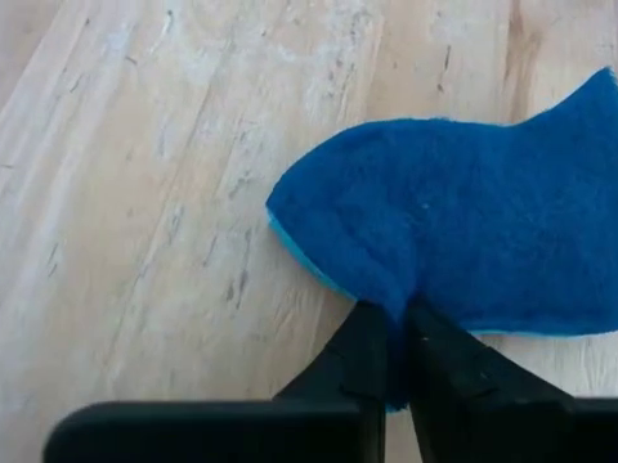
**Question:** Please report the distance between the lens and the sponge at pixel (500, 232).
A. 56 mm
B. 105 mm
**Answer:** B

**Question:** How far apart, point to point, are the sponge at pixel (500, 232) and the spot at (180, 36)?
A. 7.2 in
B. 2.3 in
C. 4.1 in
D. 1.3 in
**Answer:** C

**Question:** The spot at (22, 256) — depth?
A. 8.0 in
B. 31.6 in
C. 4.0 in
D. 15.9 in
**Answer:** C

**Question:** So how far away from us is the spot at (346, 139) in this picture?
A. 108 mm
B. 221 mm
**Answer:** A

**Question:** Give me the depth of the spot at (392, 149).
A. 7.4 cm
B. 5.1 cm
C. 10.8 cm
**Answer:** C

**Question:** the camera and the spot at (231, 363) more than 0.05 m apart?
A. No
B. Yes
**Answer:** B

